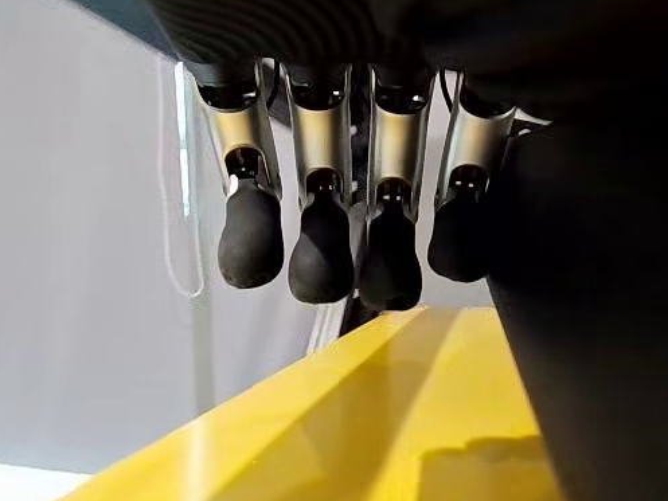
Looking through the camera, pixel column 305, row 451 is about 14.5 cm away.
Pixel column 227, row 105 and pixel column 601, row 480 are 11.2 cm apart.
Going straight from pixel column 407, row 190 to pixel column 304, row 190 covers 3.0 cm.
